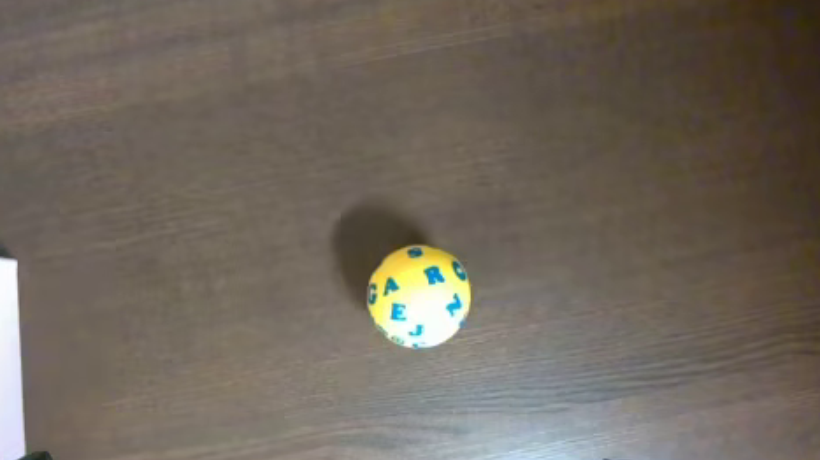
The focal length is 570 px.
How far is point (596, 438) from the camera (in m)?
0.41
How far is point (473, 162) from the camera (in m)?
0.41
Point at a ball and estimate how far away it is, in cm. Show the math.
Location: (420, 295)
Edges: (418, 244), (418, 348)
Apparent size = 348 − 244 = 104 px
Physical size ≈ 6.4 cm
Depth = focal length × physical size ÷ apparent size = 570 × 6.4 ÷ 104 = 35.1 cm
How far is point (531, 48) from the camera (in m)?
0.42
